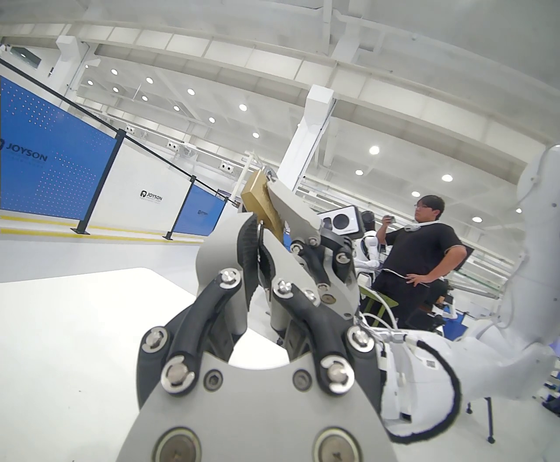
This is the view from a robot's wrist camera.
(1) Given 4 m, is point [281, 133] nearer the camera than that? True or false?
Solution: false
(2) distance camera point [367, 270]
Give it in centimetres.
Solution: 217.2
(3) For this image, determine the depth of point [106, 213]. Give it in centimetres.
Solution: 234.3
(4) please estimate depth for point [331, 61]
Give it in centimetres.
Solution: 636.8
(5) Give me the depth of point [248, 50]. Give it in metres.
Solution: 6.906
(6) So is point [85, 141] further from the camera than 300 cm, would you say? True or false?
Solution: false
